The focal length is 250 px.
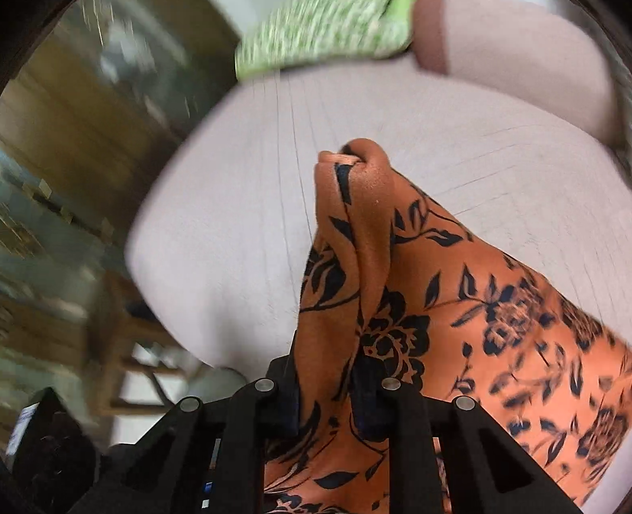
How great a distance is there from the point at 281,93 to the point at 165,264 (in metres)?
0.511

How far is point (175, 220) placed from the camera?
515mm

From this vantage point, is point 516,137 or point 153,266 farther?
point 153,266

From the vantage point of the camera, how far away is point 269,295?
333 mm

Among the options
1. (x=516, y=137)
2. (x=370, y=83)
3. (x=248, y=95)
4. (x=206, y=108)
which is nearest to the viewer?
(x=516, y=137)

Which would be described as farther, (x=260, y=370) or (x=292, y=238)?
(x=292, y=238)

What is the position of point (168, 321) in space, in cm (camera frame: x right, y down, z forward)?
(-28.9, 12.0, 41.0)

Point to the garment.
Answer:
(460, 302)

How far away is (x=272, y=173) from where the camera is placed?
434 millimetres

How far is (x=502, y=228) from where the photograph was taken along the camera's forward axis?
25.0cm

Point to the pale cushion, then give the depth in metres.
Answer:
(245, 246), 0.385 metres

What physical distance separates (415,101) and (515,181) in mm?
251

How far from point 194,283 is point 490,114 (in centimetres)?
63.6

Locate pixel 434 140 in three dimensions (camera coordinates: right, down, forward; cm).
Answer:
(18.9, -19.0, 33.7)

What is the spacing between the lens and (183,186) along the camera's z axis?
564 millimetres

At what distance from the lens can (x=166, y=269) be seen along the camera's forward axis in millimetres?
465

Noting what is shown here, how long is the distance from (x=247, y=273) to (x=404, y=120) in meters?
0.376

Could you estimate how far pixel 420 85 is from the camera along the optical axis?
40.6 centimetres

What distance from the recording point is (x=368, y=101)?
426 mm
